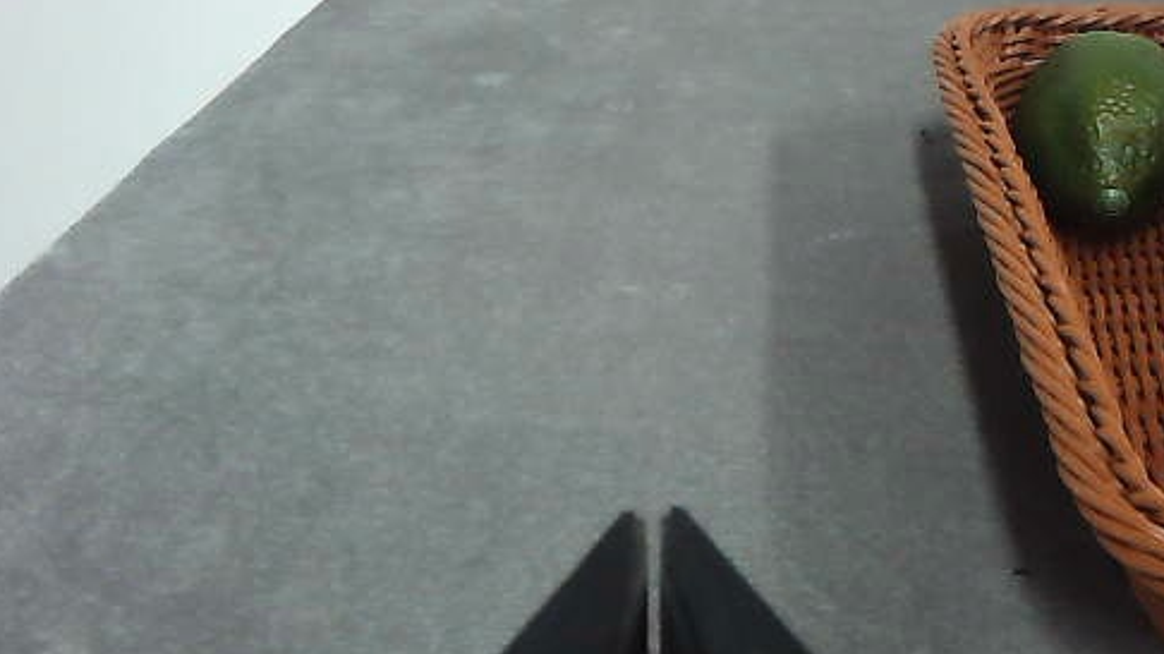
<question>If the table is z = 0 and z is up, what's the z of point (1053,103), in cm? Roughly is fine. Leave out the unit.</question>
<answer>5</answer>
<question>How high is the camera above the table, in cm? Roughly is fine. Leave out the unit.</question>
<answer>21</answer>
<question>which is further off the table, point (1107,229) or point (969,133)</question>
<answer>point (969,133)</answer>
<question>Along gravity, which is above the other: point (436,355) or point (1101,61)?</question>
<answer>point (1101,61)</answer>
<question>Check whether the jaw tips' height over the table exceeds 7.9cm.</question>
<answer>yes</answer>
